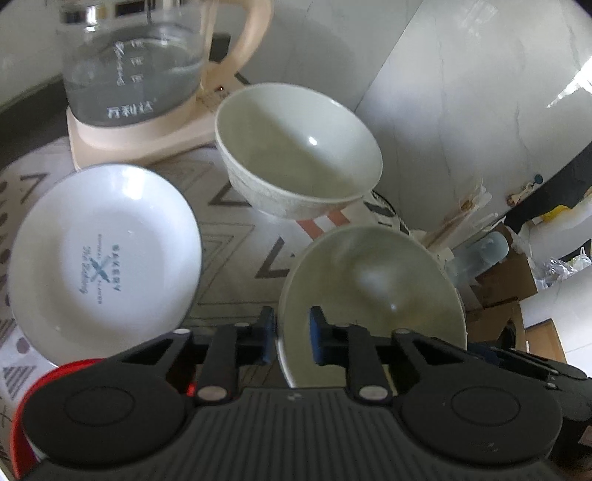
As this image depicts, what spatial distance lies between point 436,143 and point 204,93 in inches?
27.81

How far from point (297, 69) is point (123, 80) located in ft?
1.626

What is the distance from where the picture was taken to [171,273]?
20.8 cm

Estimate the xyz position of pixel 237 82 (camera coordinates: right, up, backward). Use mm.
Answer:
(-73, 218, -314)

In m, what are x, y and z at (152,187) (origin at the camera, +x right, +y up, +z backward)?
(-0.119, 0.052, -0.211)

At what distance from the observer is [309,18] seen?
1.342 feet

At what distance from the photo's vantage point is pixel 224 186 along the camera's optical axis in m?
0.266

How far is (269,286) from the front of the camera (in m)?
0.233

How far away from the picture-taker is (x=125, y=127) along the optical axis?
0.198 meters

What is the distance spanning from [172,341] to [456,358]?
9.7cm

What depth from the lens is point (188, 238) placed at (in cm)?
20.4

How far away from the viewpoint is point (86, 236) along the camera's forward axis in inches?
7.71

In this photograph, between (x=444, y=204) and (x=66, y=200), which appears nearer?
(x=66, y=200)

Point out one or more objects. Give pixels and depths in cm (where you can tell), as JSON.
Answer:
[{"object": "white plate", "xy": [105, 255], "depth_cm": 19.7}, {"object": "glass kettle", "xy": [136, 63]}, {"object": "pale green bowl", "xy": [373, 296], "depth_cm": 21.2}]

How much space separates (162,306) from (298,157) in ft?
0.690

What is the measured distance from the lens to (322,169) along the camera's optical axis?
292mm

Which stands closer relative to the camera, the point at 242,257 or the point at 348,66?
the point at 242,257

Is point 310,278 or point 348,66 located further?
point 348,66
